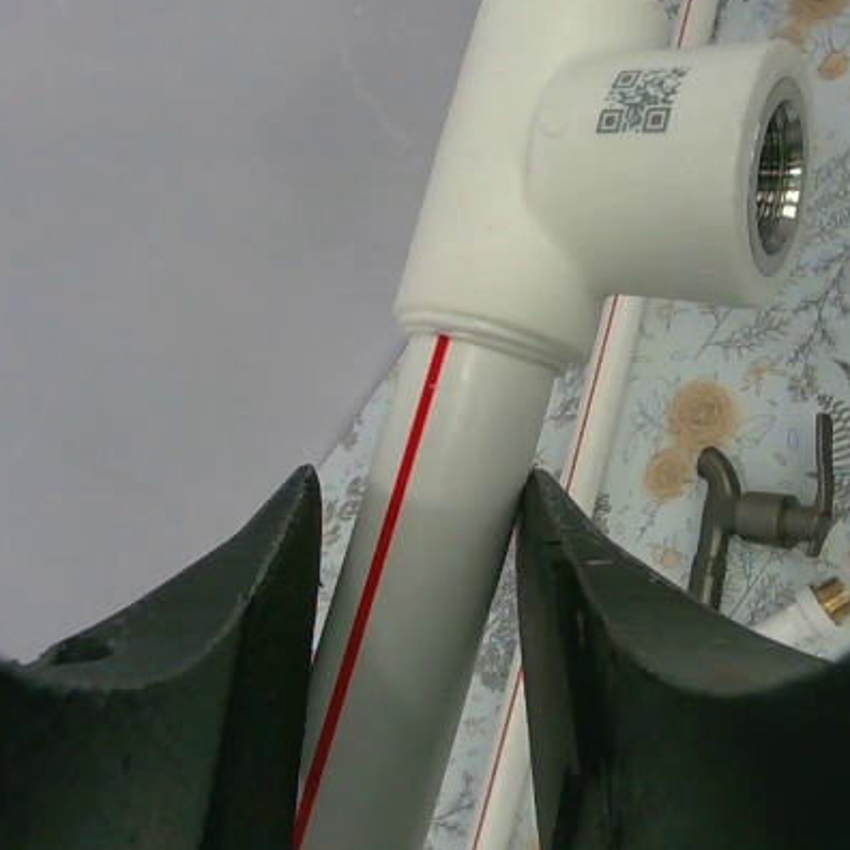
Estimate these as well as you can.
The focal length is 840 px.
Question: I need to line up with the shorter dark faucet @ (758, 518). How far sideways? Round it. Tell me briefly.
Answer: Should be 18 cm to the right.

